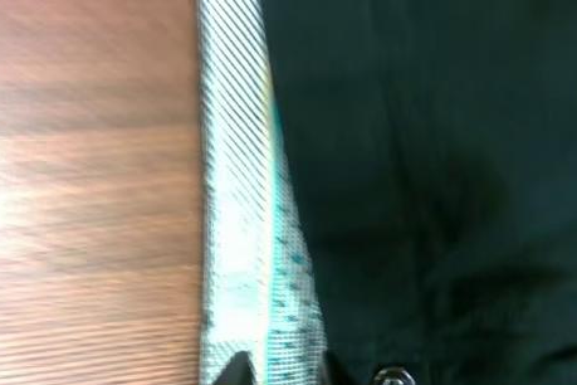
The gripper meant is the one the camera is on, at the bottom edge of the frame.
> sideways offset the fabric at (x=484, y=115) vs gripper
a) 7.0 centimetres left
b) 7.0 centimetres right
b
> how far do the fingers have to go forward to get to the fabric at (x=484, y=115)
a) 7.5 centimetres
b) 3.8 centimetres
a
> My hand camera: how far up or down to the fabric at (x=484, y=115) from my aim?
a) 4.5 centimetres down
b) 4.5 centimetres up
b
